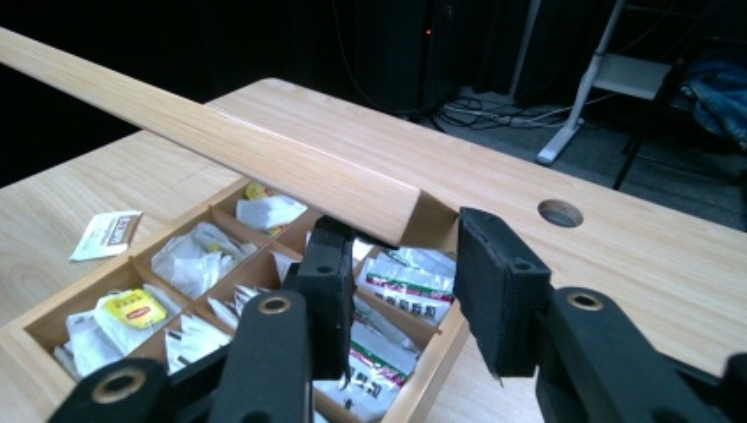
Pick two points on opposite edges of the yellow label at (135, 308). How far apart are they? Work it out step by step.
True size: about 2.3 cm
Opposite edges: (123, 321), (149, 295)
Size in the image = sqrt((149 - 123)^2 + (321 - 295)^2) = 37 px
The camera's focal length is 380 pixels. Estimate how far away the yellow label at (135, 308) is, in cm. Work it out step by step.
Depth = focal length * true size / size in the image = 380 * 2.3 / 37 = 23.6 cm
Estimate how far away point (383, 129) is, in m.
0.57
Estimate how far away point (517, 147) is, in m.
1.85
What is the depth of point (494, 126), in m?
2.01
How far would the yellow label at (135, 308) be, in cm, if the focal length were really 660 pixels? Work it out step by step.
Depth = focal length * true size / size in the image = 660 * 2.3 / 37 = 41.0 cm
